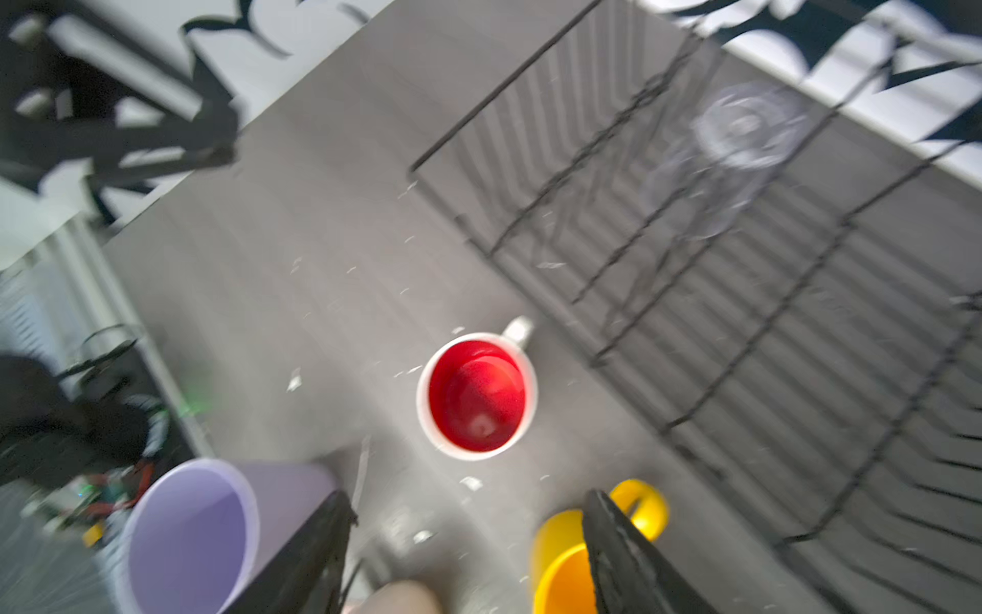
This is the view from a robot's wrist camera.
The left/right displacement of the yellow mug relative to the tool tip is 5.7 centimetres to the right.
The left/right gap between the gripper fingers and the dish rack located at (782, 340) measures 28.7 centimetres to the right.
Projected onto the approach axis, the distance from the fingertips to the dish rack comes to 19.9 centimetres.
The lateral and vertical move bringing the gripper in line with the lilac tumbler is 18.7 centimetres to the left and 16.1 centimetres down.
Looking down the gripper's axis, the fingertips are behind the lilac tumbler by 10.8 centimetres.
